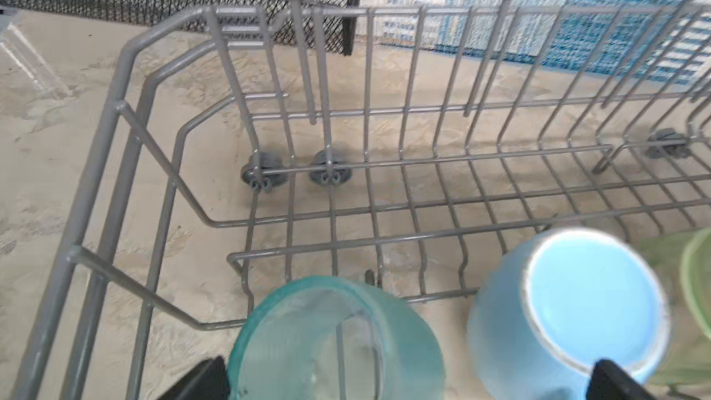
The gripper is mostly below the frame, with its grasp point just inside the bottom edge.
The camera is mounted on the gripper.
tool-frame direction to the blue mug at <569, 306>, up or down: down
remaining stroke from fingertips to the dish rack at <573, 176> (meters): 0.259
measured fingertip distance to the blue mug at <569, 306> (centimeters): 9.0
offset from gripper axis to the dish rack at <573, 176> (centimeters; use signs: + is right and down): [16.8, 8.3]
